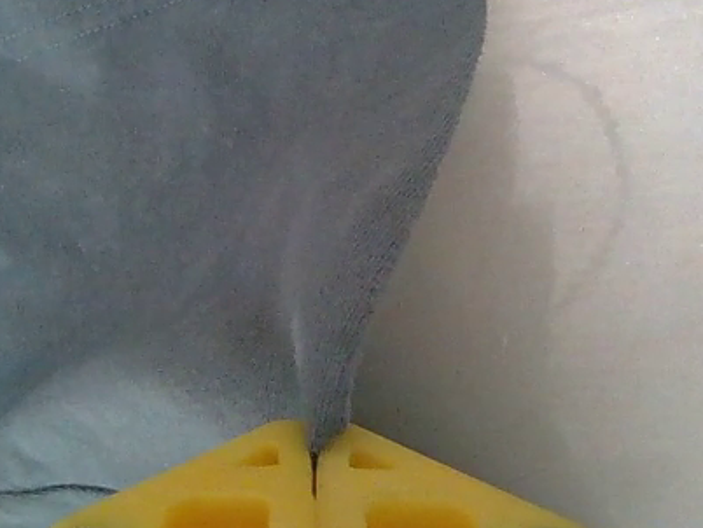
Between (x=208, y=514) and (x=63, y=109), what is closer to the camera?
(x=208, y=514)

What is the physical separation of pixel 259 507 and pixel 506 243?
11.0cm

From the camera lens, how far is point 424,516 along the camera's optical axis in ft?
0.25

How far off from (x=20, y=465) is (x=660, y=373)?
6.33 inches

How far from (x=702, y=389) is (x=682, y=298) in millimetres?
22

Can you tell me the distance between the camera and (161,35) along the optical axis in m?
0.15

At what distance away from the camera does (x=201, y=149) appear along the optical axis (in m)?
0.16

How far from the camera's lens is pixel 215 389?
0.517 feet

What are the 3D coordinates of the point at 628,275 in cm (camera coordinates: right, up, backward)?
(6.5, -0.2, -16.6)

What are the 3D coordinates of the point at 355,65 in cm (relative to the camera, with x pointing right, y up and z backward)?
(0.1, 4.3, -14.8)

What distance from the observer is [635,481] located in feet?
0.57

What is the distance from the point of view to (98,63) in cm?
15.7

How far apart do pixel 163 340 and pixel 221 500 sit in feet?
0.31

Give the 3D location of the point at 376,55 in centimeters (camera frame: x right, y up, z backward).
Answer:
(0.5, 4.6, -14.8)

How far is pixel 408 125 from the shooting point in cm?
14.6

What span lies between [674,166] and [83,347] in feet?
0.48

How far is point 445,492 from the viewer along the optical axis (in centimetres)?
7.5

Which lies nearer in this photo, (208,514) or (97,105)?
(208,514)

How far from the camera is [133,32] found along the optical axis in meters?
0.15

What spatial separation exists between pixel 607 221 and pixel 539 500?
2.84 inches

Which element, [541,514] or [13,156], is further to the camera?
[13,156]
